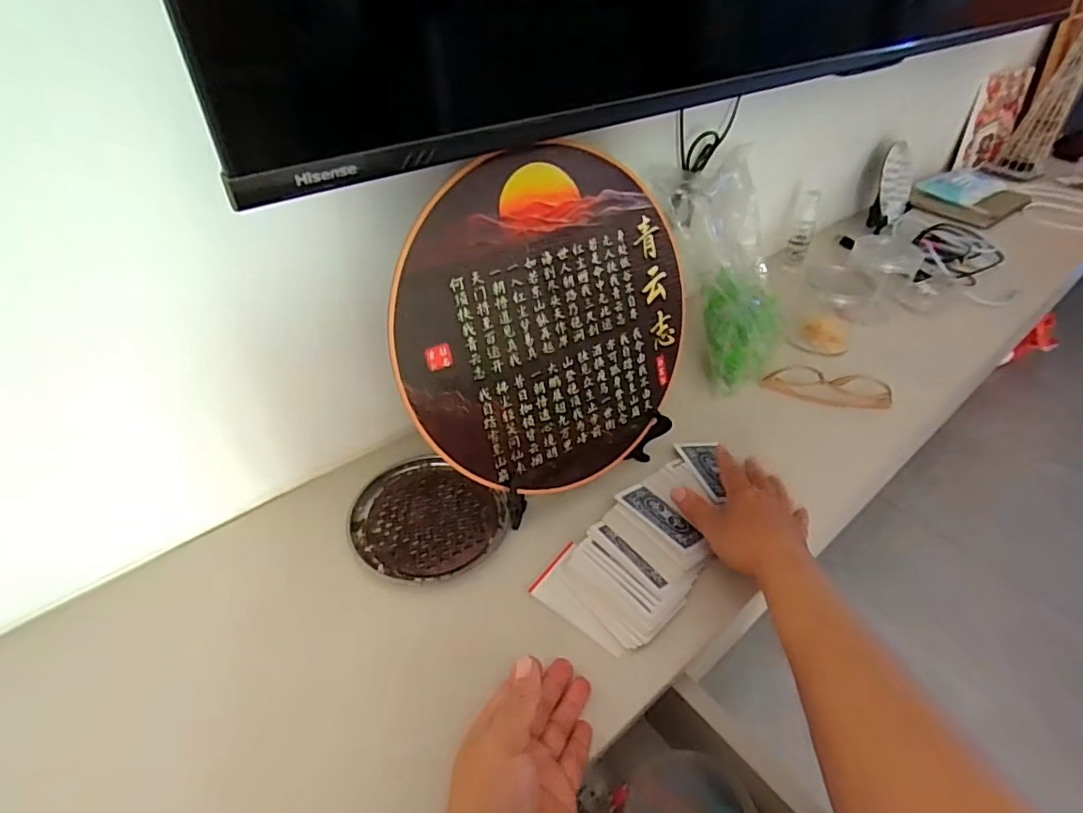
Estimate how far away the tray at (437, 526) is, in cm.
51.5
